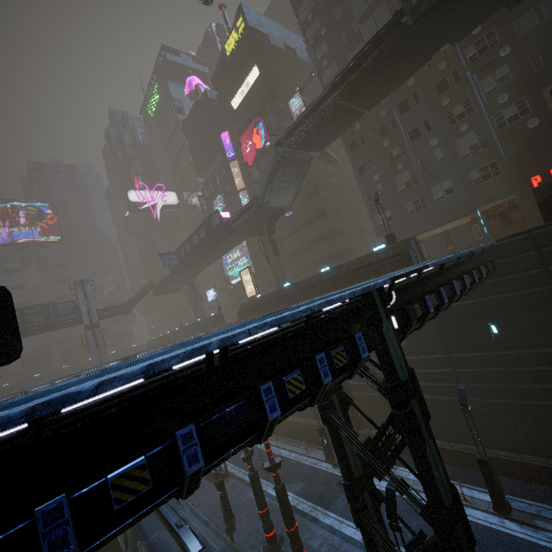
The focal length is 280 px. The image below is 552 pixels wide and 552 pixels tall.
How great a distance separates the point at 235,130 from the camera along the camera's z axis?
5356 cm

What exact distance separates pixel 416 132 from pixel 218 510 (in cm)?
3533

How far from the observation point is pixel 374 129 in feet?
99.6

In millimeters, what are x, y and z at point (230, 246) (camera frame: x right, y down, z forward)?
(-6932, -4555, 42250)

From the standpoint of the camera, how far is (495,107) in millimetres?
21609

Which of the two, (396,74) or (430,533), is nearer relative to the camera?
(430,533)

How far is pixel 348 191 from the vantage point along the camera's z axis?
4341 cm

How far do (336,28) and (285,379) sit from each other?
4097 centimetres

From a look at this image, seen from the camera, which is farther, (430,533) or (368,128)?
(368,128)

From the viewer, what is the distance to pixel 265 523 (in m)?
14.9

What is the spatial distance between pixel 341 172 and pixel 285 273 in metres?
21.9

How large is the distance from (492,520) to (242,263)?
146ft

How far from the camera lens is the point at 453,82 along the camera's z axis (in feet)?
80.5

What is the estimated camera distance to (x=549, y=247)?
13.7 metres

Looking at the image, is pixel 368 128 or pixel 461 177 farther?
pixel 368 128

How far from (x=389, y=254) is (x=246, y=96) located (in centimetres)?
3778

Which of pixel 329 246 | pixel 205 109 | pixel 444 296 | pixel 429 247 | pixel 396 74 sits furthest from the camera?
pixel 205 109

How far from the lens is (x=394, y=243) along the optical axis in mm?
20344

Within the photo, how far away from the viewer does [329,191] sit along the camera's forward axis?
39.8 meters

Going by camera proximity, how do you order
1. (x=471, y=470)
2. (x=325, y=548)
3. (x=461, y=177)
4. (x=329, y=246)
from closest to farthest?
(x=325, y=548) < (x=471, y=470) < (x=461, y=177) < (x=329, y=246)

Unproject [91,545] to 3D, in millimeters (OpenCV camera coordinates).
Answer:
(-1974, 2890, 2959)

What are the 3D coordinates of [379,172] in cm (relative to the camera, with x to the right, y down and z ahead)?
(1093, -1093, 2927)

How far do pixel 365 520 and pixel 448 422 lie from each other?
570 inches
